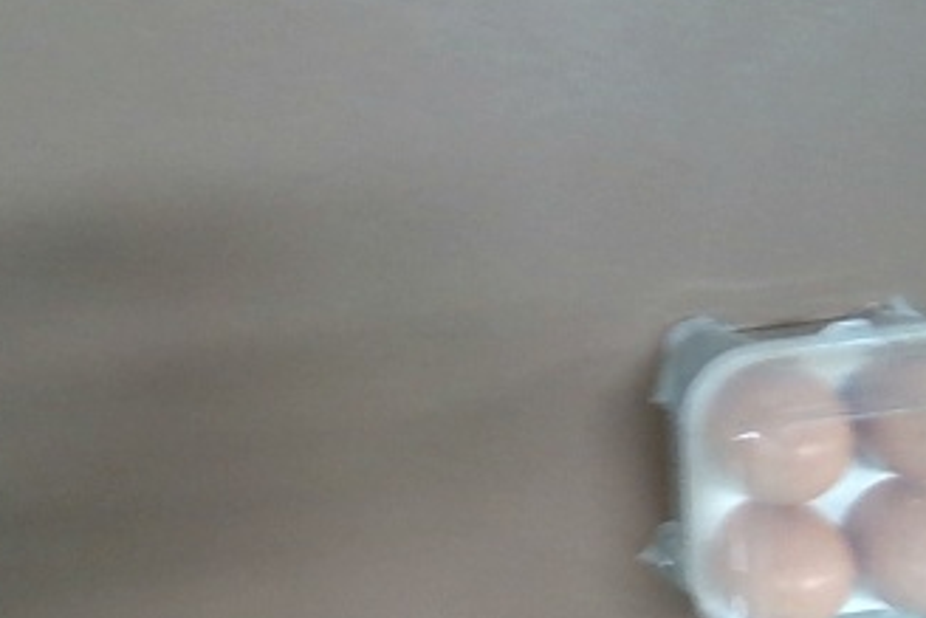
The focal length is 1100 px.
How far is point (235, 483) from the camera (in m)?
0.373
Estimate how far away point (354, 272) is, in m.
0.357
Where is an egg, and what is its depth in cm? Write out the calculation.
Location: (774, 424)
Edges: (731, 382), (832, 484)
Size in pixels = sqrt((832 - 731)^2 + (484 - 382)^2) = 144 px
Actual size ≈ 4.2 cm
Depth = focal length * actual size / size in pixels = 1100 * 4.2 / 144 = 32.1 cm
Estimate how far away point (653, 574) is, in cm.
39.3
